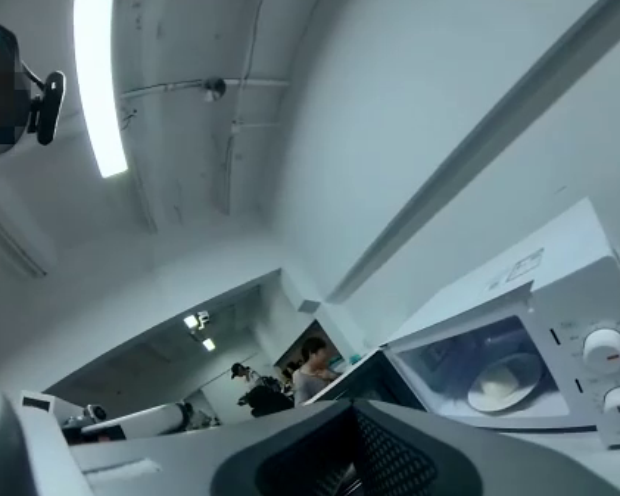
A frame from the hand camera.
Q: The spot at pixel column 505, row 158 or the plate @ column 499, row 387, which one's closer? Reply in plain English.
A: The plate @ column 499, row 387 is closest.
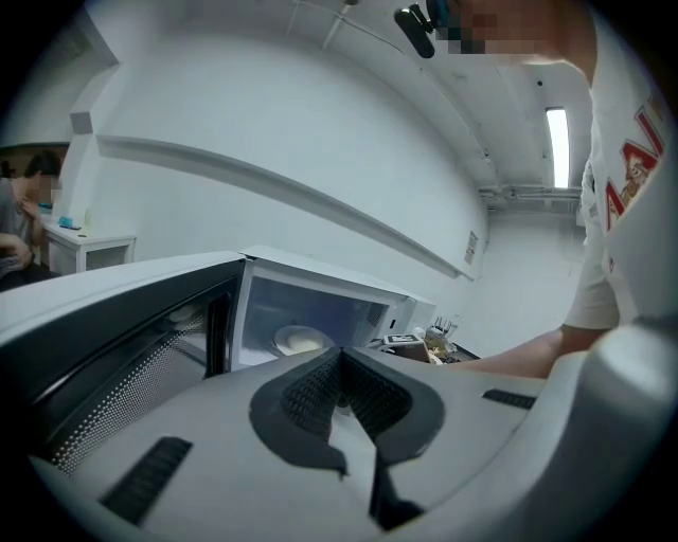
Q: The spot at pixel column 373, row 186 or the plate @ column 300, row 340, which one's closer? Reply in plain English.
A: The plate @ column 300, row 340 is closest.
